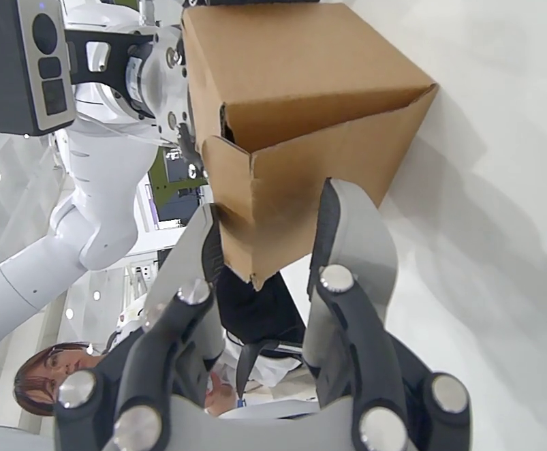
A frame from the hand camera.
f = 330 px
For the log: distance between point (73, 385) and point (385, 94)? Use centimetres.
Roughly 12.3 cm in a straight line.
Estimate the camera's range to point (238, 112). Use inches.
It's roughly 4.0 in from the lens.
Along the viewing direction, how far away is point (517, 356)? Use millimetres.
Depth: 107 mm.
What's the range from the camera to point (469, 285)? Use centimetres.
It's 12.2 cm away.
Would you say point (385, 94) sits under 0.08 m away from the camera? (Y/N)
N
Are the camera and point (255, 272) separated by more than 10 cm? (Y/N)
Y
